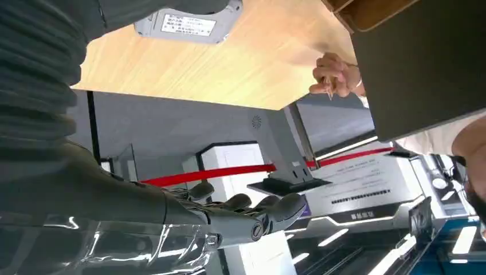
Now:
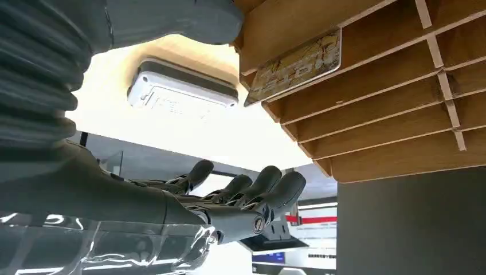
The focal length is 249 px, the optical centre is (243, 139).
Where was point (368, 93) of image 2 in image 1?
out of view
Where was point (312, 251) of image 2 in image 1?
[336, 195]
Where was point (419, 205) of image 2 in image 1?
[447, 44]
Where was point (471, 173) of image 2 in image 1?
out of view
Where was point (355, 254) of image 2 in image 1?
[391, 111]
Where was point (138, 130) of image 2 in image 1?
[150, 75]
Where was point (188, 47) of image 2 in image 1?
out of view
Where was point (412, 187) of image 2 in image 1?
[436, 31]
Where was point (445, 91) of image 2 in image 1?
out of view
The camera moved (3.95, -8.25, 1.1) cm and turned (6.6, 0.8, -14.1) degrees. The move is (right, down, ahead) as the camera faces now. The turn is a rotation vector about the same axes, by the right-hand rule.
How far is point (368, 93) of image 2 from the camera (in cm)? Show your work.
In image 1: out of view, so can't triangulate
Depth ≈ 15.4 cm
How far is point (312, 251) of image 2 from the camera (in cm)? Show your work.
In image 1: (336, 195)
Lens distortion: small
Corrected for the turn = (336, 195) rotated by (-6.6, -0.8, 14.1) degrees = (315, 247)
Disparity in y = 247 − 251 = -4 px, too small to triangulate
Depth ≈ 707.1 cm
